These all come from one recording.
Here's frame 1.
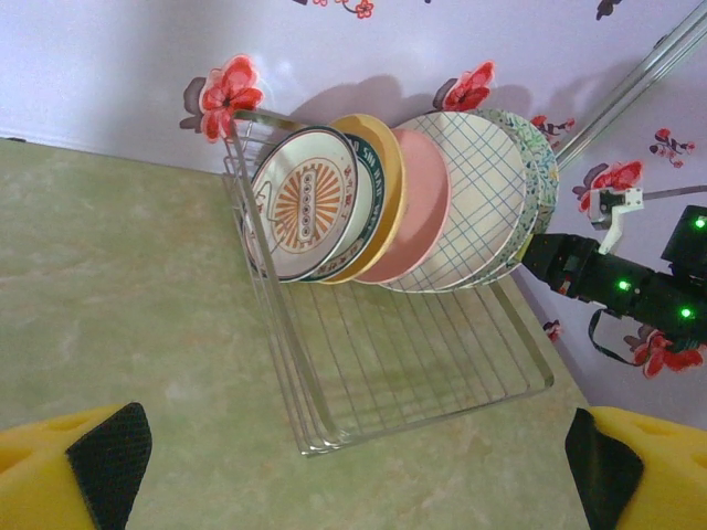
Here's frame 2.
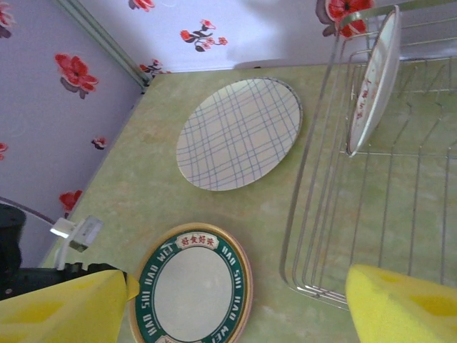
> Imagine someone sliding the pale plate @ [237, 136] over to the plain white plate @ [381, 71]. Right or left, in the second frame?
right
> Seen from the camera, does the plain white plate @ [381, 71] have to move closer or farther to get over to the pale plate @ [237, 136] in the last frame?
farther
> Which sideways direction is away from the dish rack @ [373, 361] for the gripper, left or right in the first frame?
left
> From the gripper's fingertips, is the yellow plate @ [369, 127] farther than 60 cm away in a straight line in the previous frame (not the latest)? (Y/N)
N
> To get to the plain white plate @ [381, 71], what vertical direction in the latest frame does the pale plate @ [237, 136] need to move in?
up
